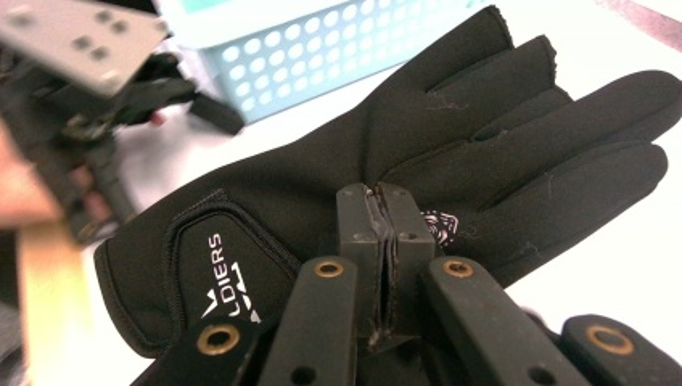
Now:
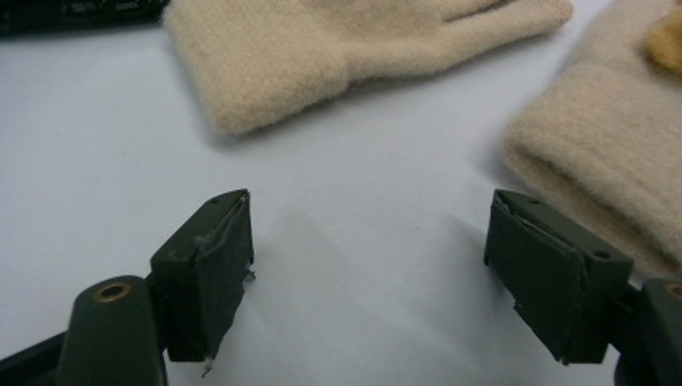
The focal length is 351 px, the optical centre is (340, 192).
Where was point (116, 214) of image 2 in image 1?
out of view
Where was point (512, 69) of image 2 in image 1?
out of view
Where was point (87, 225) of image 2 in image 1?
out of view
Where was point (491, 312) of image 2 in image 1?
out of view
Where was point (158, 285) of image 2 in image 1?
on the gripper
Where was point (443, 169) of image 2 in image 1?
out of view
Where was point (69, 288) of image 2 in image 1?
out of view
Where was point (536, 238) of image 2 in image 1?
on the gripper
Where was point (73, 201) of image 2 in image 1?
out of view
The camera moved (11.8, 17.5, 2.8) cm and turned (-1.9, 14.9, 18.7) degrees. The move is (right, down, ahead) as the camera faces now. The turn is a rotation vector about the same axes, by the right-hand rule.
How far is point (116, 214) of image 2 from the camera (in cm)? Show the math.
Same point in image 1: out of view, so can't triangulate
Depth ≈ 11.8 cm
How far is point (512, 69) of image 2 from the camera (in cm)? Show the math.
Same point in image 1: out of view, so can't triangulate
Depth ≈ 15.1 cm
